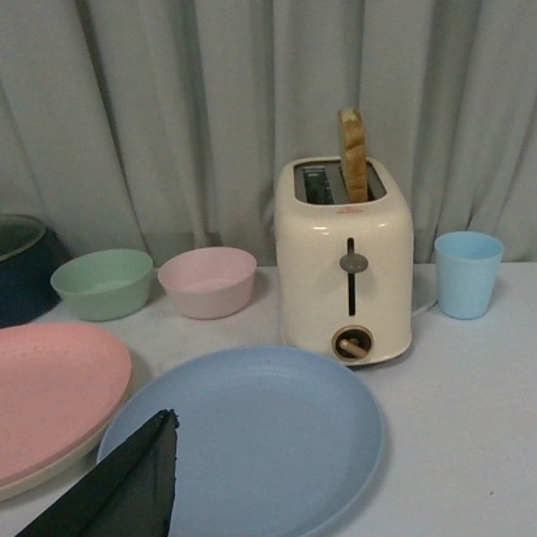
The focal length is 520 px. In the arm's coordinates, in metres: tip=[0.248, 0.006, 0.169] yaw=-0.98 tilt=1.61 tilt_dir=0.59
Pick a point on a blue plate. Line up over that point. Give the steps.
Blue plate: pixel (280, 433)
Going straight down, the gripper lands: below the image
Gap right in the image ≈ -0.055 m
Gap up in the image ≈ 0.268 m
Image right, in the arm's axes = (cos(yaw), sin(yaw)) = (cos(-0.98), sin(-0.98)) = (0.557, -0.830)
Image up, in the arm's axes = (-sin(yaw), cos(yaw)) = (0.830, 0.557)
Move = gap right × image right + gap up × image up = -0.055 × (0.557, -0.830) + 0.268 × (0.830, 0.557) = (0.192, 0.195) m
Goal = tip + move = (0.248, 0.006) + (0.192, 0.195) = (0.440, 0.201) m
Distance to move = √(0.192² + 0.195²) = 0.274 m
Lined up already (within 0.02 m)? 0.274 ≥ 0.02, so no
